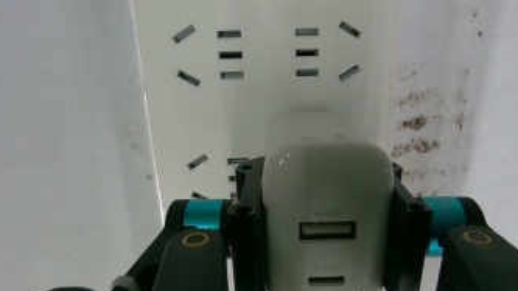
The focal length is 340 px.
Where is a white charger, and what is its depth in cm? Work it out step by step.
Position in the image: (327, 175)
Opposite edges: (266, 221), (388, 221)
Apparent size = 388 − 266 = 122 px
True size ≈ 3.1 cm
Depth = focal length × true size ÷ apparent size = 340 × 3.1 ÷ 122 = 8.6 cm
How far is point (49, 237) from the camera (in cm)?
15.4
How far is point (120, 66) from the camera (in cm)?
13.5
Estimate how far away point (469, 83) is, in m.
0.15
